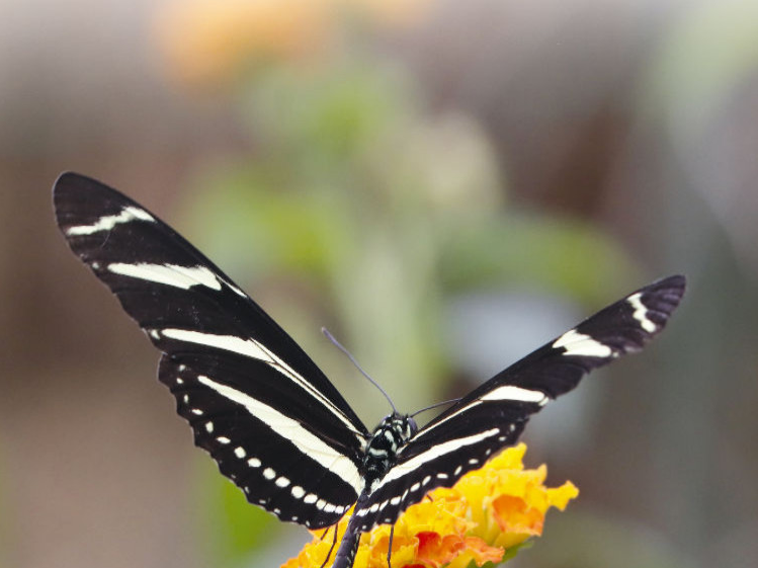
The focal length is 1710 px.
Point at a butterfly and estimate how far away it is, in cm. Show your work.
Location: (297, 396)
Opposite edges: (63, 236), (515, 440)
Apparent span = √((515 − 63)² + (440 − 236)²) = 496 px
Real span ≈ 5.6 cm
Distance from the camera = focal length × real span / apparent span = 1710 × 5.6 / 496 = 19.3 cm
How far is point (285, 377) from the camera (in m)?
0.20
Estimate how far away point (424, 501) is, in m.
0.17
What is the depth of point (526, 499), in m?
0.16
